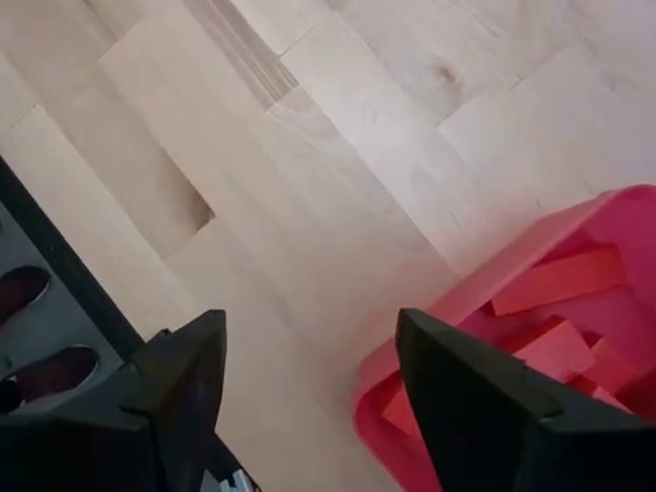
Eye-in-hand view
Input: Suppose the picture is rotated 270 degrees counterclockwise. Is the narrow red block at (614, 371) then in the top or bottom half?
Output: Bottom.
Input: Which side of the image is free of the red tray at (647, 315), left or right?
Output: Left.
